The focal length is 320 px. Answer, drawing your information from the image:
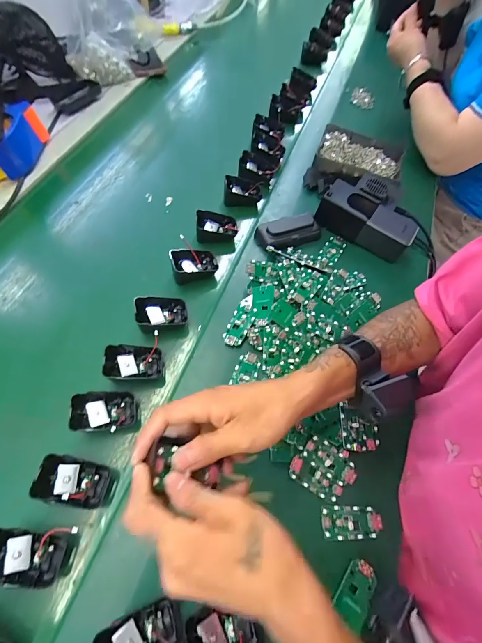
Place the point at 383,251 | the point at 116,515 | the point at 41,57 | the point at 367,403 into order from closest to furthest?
the point at 367,403 → the point at 116,515 → the point at 383,251 → the point at 41,57

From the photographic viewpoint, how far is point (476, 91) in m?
0.617

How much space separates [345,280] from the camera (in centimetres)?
50.0

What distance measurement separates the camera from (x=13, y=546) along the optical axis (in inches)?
12.30

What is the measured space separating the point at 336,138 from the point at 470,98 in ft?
0.852

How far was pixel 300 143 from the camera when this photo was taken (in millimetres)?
687

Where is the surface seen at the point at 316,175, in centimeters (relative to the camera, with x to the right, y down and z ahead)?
(14.0, -26.9, 59.7)

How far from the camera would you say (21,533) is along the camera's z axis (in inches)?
12.42

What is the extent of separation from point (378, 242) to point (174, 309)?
1.135ft

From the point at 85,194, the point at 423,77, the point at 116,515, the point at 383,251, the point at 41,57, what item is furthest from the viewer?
the point at 41,57

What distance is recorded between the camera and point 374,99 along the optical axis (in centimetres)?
80.5

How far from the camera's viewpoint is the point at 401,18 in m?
0.655

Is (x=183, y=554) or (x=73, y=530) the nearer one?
(x=183, y=554)

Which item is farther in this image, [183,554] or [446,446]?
[446,446]

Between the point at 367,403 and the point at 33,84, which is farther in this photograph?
the point at 33,84

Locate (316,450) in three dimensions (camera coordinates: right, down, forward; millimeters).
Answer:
(88, 150, 377)

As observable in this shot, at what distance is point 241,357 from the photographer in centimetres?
43.2

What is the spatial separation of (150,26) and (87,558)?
125.1cm

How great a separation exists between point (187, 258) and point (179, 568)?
38.8 centimetres

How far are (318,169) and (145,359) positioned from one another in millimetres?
464

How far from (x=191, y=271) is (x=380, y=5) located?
3.847 feet

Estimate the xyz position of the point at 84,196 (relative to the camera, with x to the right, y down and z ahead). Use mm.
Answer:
(-288, -230, 594)

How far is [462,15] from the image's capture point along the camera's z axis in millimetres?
715
